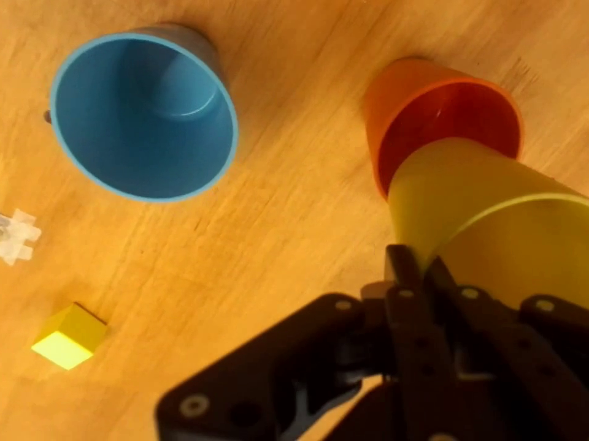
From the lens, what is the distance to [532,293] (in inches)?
7.12

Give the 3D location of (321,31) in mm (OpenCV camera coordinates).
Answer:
(16, -111, 264)

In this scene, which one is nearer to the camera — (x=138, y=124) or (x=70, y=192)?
(x=138, y=124)

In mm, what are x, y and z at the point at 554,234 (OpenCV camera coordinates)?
(110, 6, 182)

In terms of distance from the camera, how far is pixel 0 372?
1.321 ft

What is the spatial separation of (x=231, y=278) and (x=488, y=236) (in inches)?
8.36

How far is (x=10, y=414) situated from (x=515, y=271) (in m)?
0.460

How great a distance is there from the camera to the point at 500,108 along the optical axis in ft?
0.699

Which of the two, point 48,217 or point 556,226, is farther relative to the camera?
point 48,217

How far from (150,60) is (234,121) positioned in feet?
0.316

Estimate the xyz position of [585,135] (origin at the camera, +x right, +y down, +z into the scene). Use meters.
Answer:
(0.209, -0.062, 0.310)

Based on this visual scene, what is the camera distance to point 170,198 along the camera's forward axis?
222 mm

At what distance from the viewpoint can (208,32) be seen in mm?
261

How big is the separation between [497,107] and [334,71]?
0.339 feet

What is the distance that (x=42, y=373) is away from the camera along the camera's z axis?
16.04 inches

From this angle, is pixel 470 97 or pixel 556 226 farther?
pixel 470 97

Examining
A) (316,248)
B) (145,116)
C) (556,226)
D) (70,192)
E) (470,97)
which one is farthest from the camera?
(316,248)

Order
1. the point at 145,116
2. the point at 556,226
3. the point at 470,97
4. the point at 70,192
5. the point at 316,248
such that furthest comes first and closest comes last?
1. the point at 316,248
2. the point at 70,192
3. the point at 145,116
4. the point at 470,97
5. the point at 556,226

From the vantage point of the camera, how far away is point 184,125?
0.279m

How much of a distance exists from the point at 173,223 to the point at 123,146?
0.322 feet

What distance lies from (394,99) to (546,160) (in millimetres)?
171

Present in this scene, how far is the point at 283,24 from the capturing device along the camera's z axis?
26.1 centimetres

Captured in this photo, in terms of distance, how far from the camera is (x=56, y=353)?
35.4 centimetres
